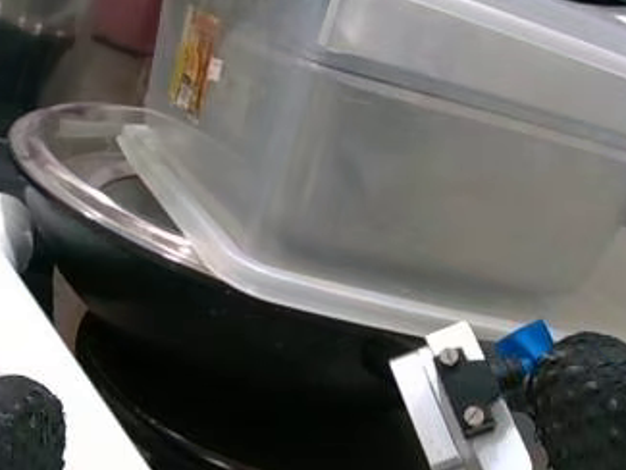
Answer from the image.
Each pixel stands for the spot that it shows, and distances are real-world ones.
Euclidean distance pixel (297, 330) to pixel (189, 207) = 8.8cm
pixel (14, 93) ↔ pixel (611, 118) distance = 62.4cm
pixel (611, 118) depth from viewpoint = 41.9cm
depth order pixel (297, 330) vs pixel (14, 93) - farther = pixel (14, 93)
